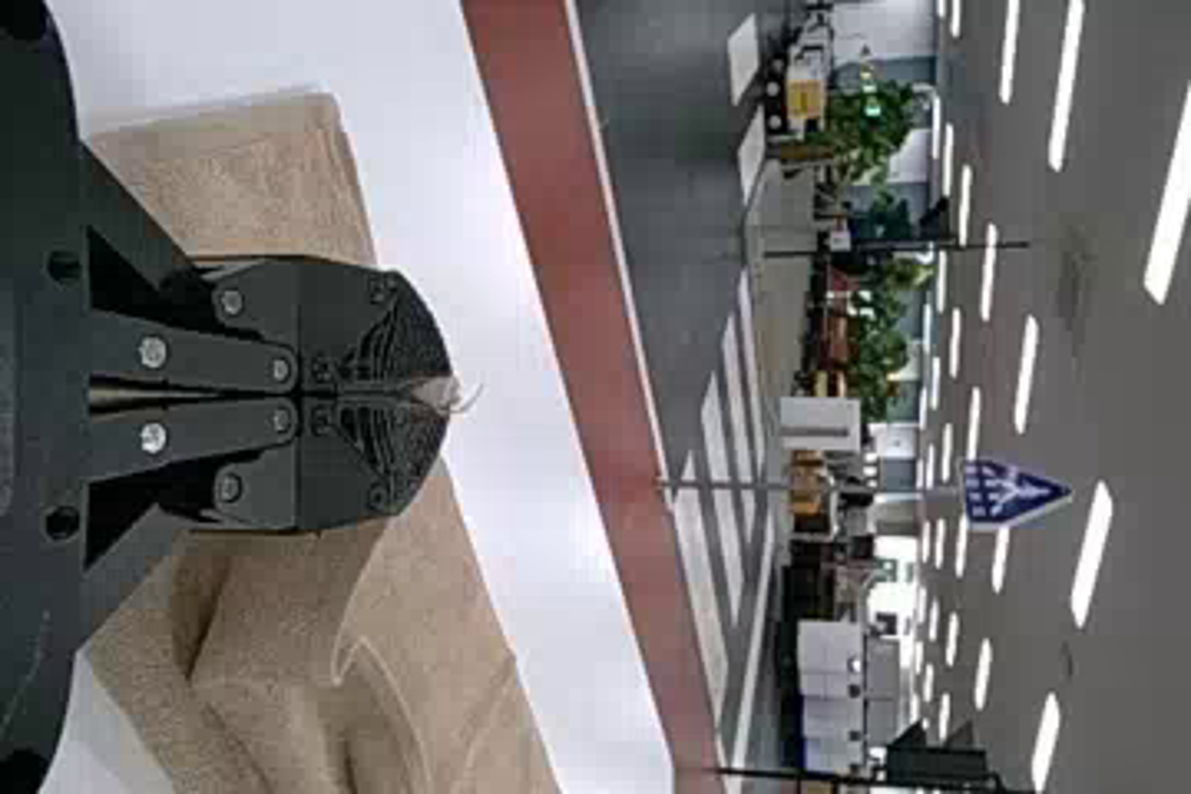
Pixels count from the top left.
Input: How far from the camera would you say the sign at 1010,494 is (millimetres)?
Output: 3359
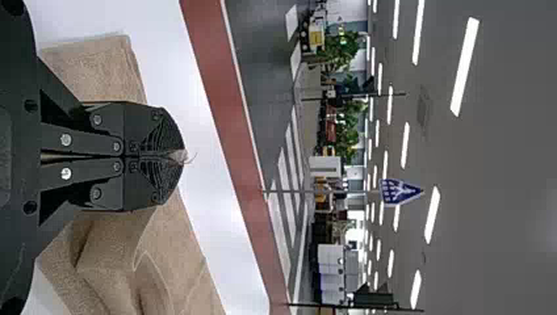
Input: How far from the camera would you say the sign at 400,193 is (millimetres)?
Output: 3383
